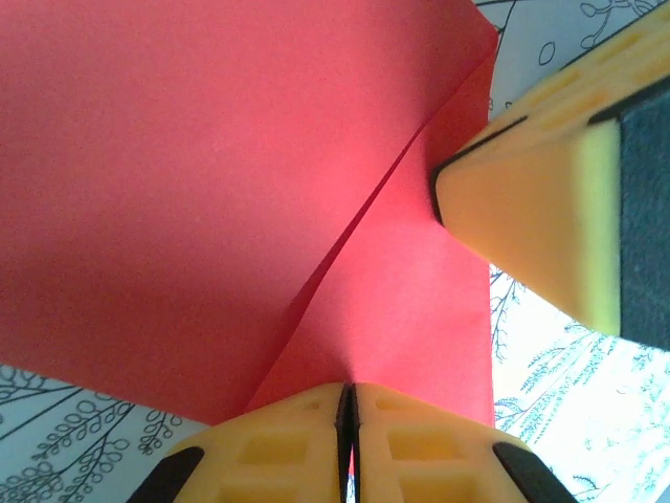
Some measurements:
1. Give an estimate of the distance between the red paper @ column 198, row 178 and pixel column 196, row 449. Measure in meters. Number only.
0.043
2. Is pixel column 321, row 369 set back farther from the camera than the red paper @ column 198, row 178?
yes
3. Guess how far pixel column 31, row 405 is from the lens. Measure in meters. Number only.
0.063
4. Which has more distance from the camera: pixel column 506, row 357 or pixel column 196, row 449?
pixel column 506, row 357
